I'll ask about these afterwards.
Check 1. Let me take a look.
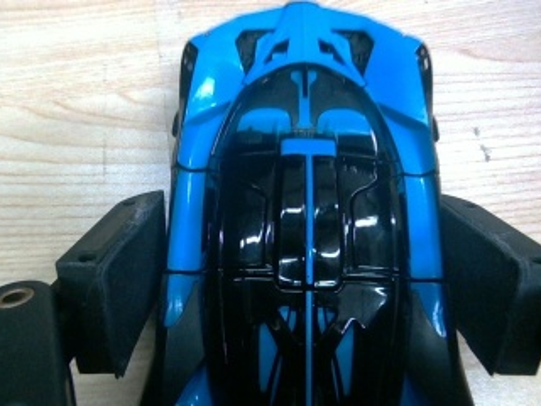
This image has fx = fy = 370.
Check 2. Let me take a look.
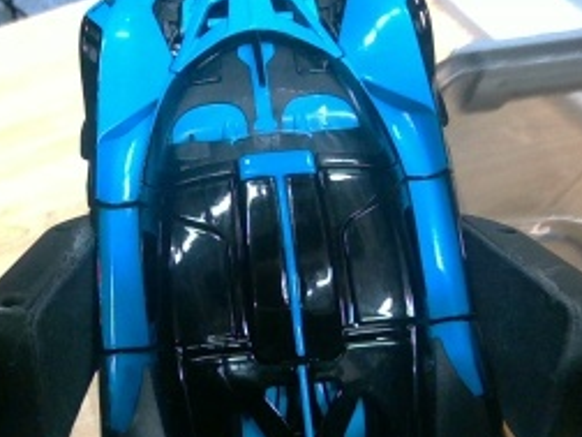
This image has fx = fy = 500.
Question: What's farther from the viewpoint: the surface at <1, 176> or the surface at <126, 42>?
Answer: the surface at <1, 176>

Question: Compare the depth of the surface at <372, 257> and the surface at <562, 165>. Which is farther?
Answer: the surface at <562, 165>

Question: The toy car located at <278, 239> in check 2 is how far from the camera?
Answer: 3.3 inches

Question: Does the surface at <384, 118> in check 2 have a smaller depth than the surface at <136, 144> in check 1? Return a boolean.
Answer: true

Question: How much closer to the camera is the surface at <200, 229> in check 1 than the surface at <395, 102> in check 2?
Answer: 0.8 inches

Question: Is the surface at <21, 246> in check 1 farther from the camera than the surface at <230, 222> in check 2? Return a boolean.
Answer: true

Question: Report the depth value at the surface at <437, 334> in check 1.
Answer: 2.7 inches

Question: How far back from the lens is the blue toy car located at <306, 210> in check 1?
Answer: 2.8 inches

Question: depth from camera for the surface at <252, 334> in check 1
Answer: 2.6 inches

